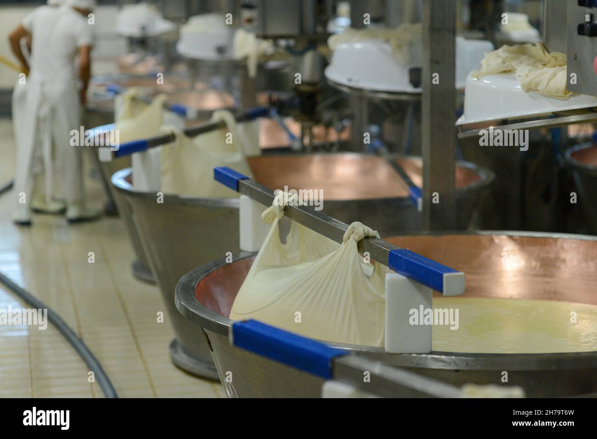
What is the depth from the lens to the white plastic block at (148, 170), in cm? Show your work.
Edges: (148, 149), (148, 192)
Real span across the line of sight ≈ 18.1 cm
Span in the image = 192 - 149 = 43 px
Focal length ≈ 850 px
Depth = focal length · real span / span in the image = 850 · 18.1 / 43 = 357.8 cm
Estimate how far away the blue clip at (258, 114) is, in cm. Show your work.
Edges: (245, 116), (269, 110)
Real span across the line of sight ≈ 12.4 cm
Span in the image = √((269 - 245)² + (116 - 110)²) = 25 px
Depth = focal length · real span / span in the image = 850 · 12.4 / 25 = 421.6 cm
